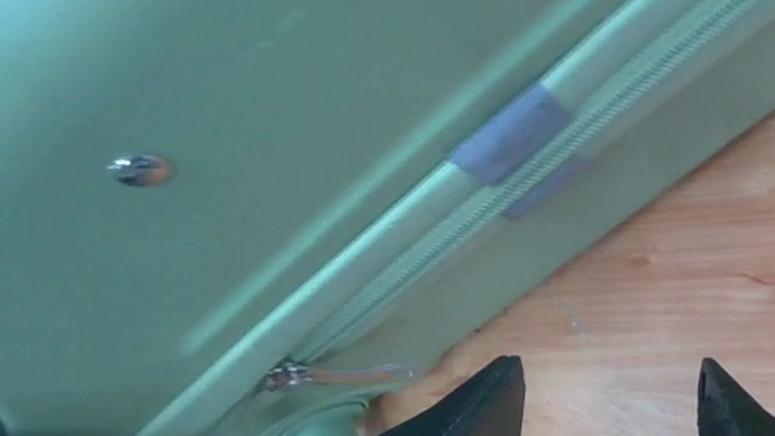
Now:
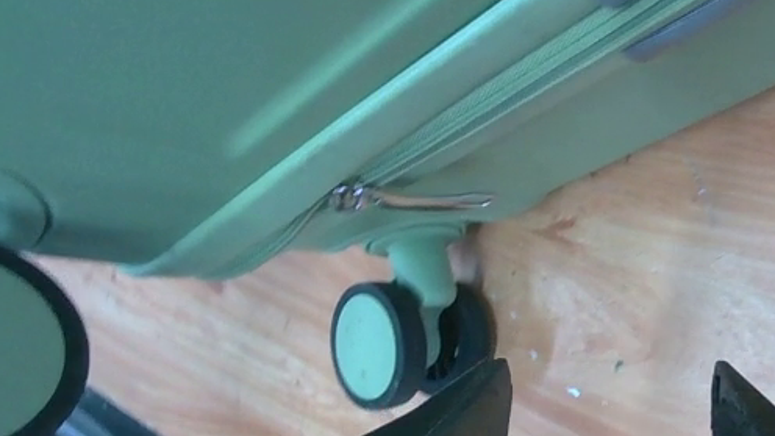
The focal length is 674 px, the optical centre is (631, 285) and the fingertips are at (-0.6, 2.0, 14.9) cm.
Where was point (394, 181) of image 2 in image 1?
[321, 357]
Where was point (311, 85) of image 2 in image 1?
[257, 281]
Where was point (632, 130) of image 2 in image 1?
[510, 282]
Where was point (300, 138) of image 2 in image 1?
[247, 327]
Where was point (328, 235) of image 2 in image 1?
[253, 424]
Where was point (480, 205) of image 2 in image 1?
[389, 371]
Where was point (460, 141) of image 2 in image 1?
[376, 310]
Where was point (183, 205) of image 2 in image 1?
[141, 402]
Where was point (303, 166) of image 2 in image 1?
[250, 350]
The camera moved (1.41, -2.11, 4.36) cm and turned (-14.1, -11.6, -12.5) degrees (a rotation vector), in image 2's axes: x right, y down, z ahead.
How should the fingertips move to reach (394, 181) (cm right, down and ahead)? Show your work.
Same point in image 1: (321, 357)
Lens distortion: small
Corrected for the turn = (321, 357) rotated by (14.1, 11.6, 12.5) degrees = (480, 141)
Parallax in x = 480 - 394 = 86 px
Pixels from centre = 480 - 631 = -151 px
Depth = (focal length * move right - pixels from centre * move ahead) / parallax = (674 * 1.41 - (-151) * 4.36) / 86 = (950.34 - (-658.36)) / 86 = 1608.7 / 86 = 18.7 cm
Right of the camera = (x - centre x) * depth / focal length = (394 - 631) * 18.7 / 674 = -6.6 cm
Down from the camera = (y - centre y) * depth / focal length = (181 - 285) * 18.7 / 674 = -2.9 cm
Offset = (right, down, depth) - fingertips = (-6.6, -2.9, 18.7) - (-0.6, 2.0, 14.9) = (-6.0, -4.9, 3.8) cm
Between the fingers? no
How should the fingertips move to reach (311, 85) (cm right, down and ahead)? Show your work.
Same point in image 1: (257, 281)
Lens distortion: small
Corrected for the turn = (257, 281) rotated by (14.1, 11.6, 12.5) degrees = (434, 55)
Parallax in x = 434 - 311 = 123 px
Pixels from centre = 434 - 631 = -197 px
Depth = (focal length * move right - pixels from centre * move ahead) / parallax = (674 * 1.41 - (-197) * 4.36) / 123 = (950.34 - (-858.92)) / 123 = 1809.26 / 123 = 14.7 cm
Right of the camera = (x - centre x) * depth / focal length = (311 - 631) * 14.7 / 674 = -7.0 cm
Down from the camera = (y - centre y) * depth / focal length = (85 - 285) * 14.7 / 674 = -4.4 cm
Offset = (right, down, depth) - fingertips = (-7.0, -4.4, 14.7) - (-0.6, 2.0, 14.9) = (-6.4, -6.4, -0.2) cm
Between the fingers? no
